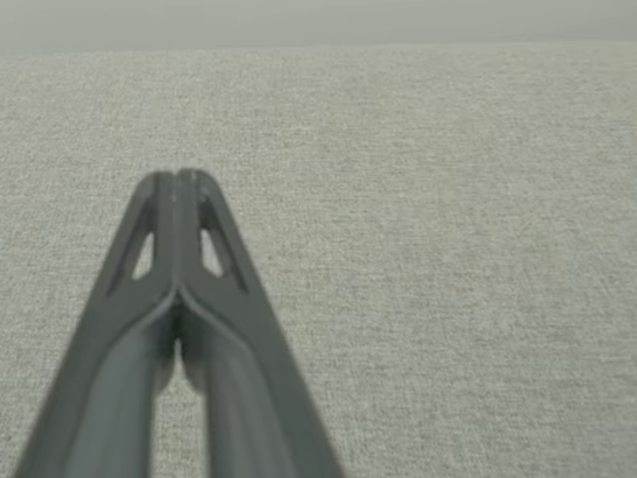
Prompt: Which one's nearer, the spot at (x=304, y=180) or the spot at (x=378, y=283)?
Response: The spot at (x=378, y=283)

Prompt: Give me the depth of the spot at (x=340, y=268).
Response: 292 mm

Prompt: What depth would a depth sensor at the camera report for the spot at (x=26, y=215)?
Response: 303 mm

Prompt: Find the depth of the spot at (x=611, y=21).
Response: 711 mm

